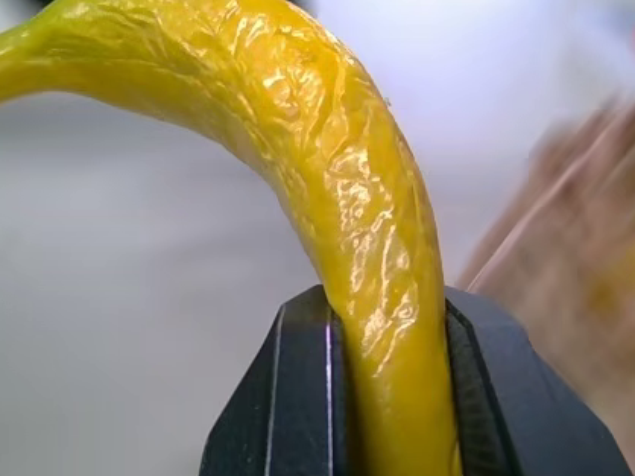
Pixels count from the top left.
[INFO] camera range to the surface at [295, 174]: 9 centimeters
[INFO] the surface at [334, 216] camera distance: 8 centimeters
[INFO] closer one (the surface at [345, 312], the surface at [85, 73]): the surface at [345, 312]
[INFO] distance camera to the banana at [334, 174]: 9 centimeters
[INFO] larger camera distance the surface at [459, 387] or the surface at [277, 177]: the surface at [277, 177]
